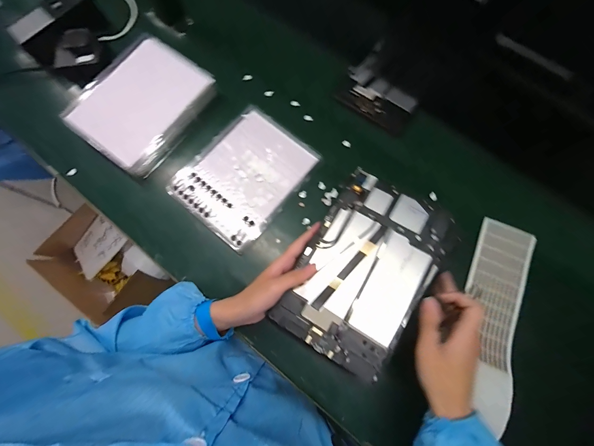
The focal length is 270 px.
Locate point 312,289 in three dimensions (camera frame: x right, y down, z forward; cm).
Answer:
(2.0, 8.7, 35.7)

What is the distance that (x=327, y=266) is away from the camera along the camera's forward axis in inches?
14.24

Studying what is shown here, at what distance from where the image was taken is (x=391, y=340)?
332 millimetres

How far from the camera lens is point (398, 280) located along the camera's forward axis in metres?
0.351

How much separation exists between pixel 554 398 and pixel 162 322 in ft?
1.899

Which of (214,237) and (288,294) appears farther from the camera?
(214,237)

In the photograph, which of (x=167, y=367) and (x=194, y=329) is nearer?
(x=167, y=367)

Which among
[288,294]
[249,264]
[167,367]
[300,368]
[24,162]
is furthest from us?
[24,162]

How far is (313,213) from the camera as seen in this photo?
1.503 feet

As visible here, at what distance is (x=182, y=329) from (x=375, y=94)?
0.496 metres

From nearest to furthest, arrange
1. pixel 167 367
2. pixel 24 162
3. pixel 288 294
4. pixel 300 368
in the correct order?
pixel 167 367 → pixel 288 294 → pixel 300 368 → pixel 24 162

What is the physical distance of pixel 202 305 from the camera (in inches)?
14.51

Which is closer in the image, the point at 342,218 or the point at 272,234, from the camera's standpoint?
the point at 342,218

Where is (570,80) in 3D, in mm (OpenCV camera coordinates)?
(487, -253, 485)

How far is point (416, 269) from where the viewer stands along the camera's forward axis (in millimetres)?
354

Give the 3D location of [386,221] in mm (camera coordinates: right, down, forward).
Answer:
(122, -1, 371)

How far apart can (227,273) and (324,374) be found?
20.8 centimetres

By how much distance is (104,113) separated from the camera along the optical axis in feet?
1.791

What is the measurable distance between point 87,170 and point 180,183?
0.577ft

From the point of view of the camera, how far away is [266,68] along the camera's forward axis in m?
0.660

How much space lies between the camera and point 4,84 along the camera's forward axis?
1.712ft

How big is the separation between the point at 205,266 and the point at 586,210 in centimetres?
66.5

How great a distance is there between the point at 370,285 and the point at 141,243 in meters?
0.365
